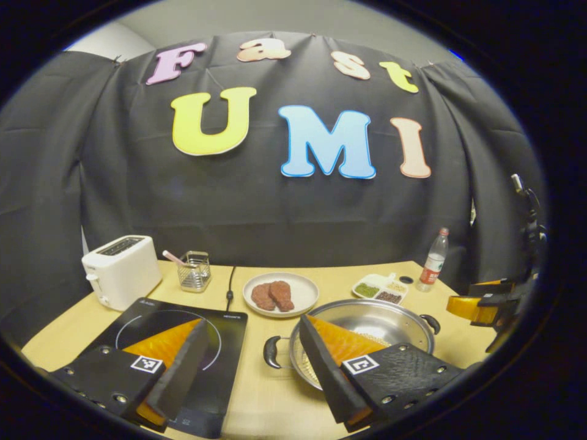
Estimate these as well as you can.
**Question:** How far from the camera would you say the white toaster seen at (121, 272) is (millimetres)?
**Answer:** 321 mm.

**Question:** Please tell me the depth of the pot seen at (390, 320) as seen from the camera. Answer in millimetres.
**Answer:** The camera is 356 mm from the pot seen at (390, 320).

**Question:** Range to pixel (301, 197) (millimetres)?
**Answer:** Close to 701 mm.

**Question:** From this vantage point, how far off is pixel (270, 357) (millimetres)?
**Answer:** 224 mm, roughly.

